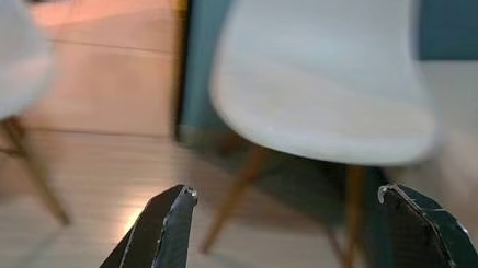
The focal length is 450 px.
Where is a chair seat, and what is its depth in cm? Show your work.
Position in the image: (291, 109)
Edge pixels: (213, 99), (435, 125)
Size in the image = √((435 - 213)² + (125 - 99)²) = 224 px
Physical size ≈ 41.4 cm
Depth = focal length × physical size / size in the image = 450 × 41.4 / 224 = 83.2 cm
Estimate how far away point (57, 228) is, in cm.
98.9
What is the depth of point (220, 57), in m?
0.869
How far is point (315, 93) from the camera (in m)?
0.853
